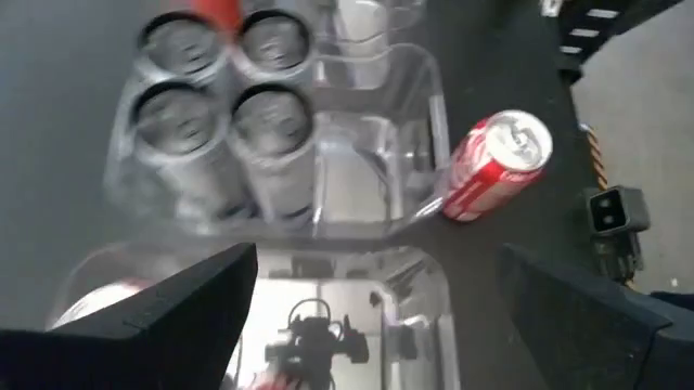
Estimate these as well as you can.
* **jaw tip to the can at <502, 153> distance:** 20.8 cm.
